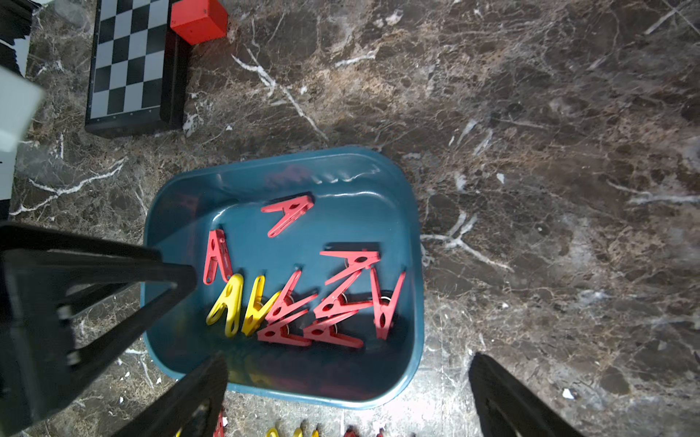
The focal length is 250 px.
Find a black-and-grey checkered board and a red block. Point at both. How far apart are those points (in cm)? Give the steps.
Black-and-grey checkered board: at (129, 65), depth ≈ 30.9 cm
Red block: at (198, 19), depth ≈ 28.2 cm
Difference across the image ≈ 10.9 cm
Depth difference = 30.9 − 28.2 = 2.7 cm
Straight-line distance = √(difference across the image² + depth difference²) = √(10.9² + 2.7²) = 11.2 cm
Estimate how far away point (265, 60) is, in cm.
28.4
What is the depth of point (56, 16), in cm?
42.3
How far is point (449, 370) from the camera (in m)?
0.204
